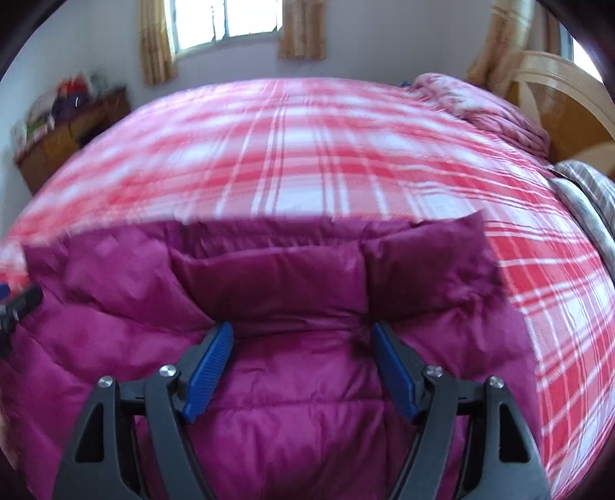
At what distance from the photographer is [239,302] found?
11.7cm

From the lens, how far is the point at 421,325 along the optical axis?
0.11m

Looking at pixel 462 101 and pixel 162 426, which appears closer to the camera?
pixel 162 426

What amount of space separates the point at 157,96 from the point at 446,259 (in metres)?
2.28

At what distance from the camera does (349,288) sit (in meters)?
0.12

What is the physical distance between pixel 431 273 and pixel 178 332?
13.7cm

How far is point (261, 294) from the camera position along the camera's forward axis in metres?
0.12

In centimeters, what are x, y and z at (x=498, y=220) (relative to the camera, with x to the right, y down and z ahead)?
(26.5, -5.7, 23.0)

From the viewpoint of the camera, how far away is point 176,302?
0.11m

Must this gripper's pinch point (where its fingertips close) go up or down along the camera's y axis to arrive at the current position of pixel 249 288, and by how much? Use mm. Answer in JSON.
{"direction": "up", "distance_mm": 24}

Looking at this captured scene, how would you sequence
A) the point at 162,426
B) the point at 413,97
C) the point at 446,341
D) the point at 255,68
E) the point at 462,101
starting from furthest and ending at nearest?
the point at 255,68, the point at 413,97, the point at 462,101, the point at 446,341, the point at 162,426

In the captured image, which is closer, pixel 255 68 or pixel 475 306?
pixel 475 306

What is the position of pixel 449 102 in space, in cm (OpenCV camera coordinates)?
(48.6, -52.3, 52.1)

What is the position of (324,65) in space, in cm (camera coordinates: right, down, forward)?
(18.9, -146.0, 129.5)

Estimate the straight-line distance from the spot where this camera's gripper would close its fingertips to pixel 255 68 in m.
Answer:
1.94

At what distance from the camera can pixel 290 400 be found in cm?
9.6

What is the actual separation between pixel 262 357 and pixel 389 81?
6.633 ft

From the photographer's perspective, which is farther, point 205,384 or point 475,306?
point 475,306

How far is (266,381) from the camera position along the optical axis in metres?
0.10

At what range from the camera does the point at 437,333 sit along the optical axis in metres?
0.10

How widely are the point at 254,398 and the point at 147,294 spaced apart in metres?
0.08

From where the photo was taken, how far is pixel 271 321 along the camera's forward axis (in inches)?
4.74

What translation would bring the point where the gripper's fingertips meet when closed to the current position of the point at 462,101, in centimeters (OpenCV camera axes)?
(51.0, -54.3, 34.5)

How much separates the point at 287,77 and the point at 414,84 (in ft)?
3.51

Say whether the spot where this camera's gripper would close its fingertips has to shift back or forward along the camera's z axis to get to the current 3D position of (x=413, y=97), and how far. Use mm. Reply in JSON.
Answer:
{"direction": "forward", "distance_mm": 537}

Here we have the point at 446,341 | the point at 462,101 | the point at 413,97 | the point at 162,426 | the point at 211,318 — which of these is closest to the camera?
the point at 162,426

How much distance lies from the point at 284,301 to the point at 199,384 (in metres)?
0.06
